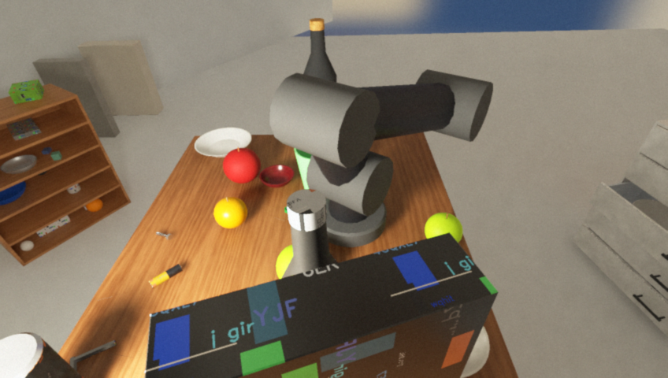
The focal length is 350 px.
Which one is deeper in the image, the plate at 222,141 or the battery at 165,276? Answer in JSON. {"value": "plate"}
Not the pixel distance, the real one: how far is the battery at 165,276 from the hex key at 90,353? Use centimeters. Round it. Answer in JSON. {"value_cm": 14}
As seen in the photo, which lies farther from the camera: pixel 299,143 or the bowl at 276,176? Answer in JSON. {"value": "bowl at 276,176"}
